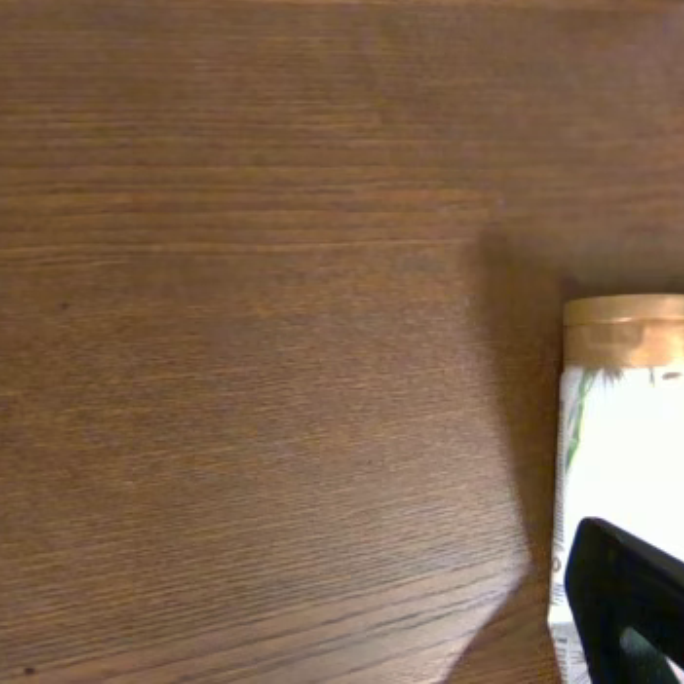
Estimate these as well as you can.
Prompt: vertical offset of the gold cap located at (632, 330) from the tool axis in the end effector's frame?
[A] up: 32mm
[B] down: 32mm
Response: B

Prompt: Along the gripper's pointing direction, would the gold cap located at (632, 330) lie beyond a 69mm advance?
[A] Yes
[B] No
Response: A

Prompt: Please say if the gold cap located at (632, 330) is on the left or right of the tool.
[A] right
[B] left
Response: A

